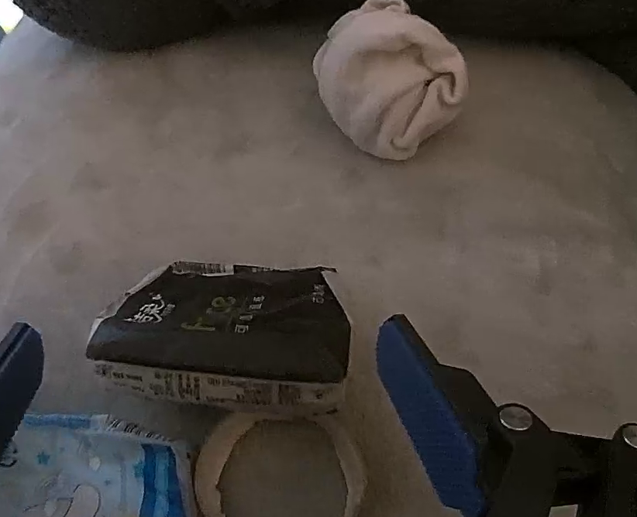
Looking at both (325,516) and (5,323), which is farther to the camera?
(5,323)

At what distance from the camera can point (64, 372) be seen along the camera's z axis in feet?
0.50

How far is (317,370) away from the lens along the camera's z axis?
0.12 meters

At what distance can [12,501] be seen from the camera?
4.54 inches

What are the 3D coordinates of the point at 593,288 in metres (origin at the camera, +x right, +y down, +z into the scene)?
(0.110, 0.015, 0.165)

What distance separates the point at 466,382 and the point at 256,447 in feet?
0.25

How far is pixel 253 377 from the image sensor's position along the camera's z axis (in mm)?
122

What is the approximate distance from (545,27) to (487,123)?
70mm

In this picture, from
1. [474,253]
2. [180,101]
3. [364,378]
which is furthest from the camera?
[180,101]

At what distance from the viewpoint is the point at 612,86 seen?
22.0 cm

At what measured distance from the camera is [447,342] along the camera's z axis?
6.28 inches

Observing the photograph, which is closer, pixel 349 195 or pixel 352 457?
pixel 352 457

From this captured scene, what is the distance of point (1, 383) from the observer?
0.262 ft

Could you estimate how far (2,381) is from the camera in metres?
0.08

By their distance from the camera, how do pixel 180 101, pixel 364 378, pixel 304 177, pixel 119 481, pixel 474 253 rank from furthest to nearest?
pixel 180 101
pixel 304 177
pixel 474 253
pixel 364 378
pixel 119 481

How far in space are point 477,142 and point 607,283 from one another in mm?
86

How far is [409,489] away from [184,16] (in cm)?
25.1

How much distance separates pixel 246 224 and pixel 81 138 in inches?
4.17

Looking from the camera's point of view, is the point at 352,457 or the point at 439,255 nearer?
the point at 352,457

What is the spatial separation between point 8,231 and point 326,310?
0.15m

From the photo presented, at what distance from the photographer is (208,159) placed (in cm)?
20.8

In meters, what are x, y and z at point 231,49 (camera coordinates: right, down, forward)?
(-0.046, -0.117, 0.247)

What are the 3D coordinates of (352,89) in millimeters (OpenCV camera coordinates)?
(16, -67, 184)
